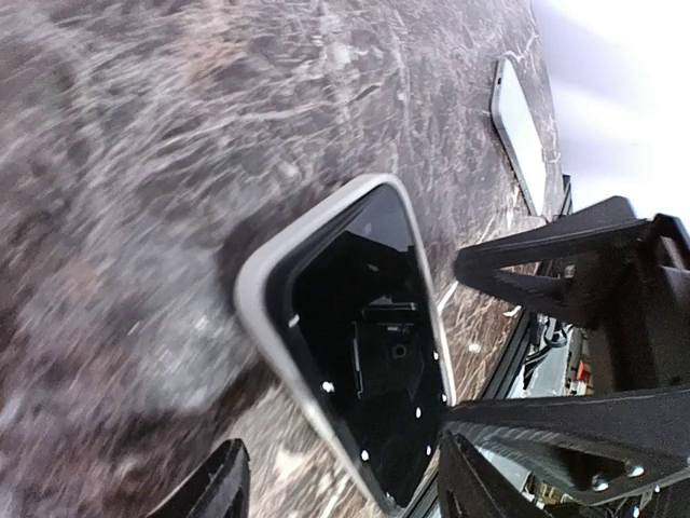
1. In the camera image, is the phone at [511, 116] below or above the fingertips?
Above
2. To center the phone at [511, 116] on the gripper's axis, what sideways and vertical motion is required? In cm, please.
Right: 13 centimetres / up: 9 centimetres
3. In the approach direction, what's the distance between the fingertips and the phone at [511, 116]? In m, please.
~0.21 metres
